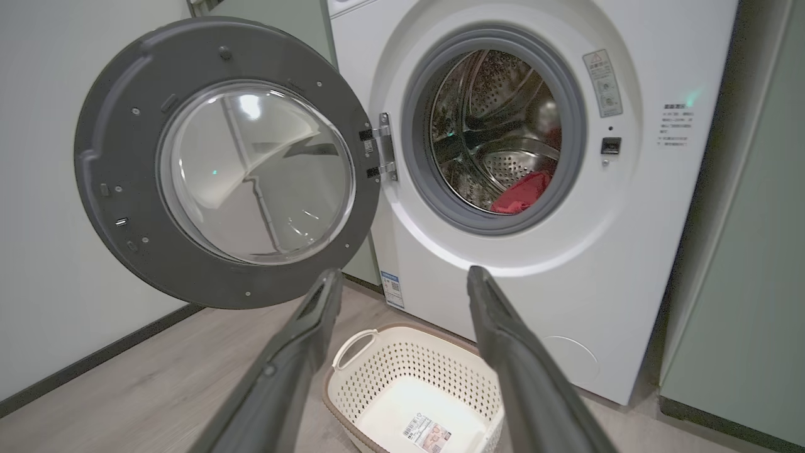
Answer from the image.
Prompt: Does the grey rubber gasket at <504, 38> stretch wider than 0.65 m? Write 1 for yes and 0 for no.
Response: 0

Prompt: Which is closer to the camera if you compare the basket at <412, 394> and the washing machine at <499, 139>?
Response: The basket

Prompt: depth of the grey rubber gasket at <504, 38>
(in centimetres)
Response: 42.4 cm

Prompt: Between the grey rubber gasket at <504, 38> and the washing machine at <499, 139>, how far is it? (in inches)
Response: 16.6 in

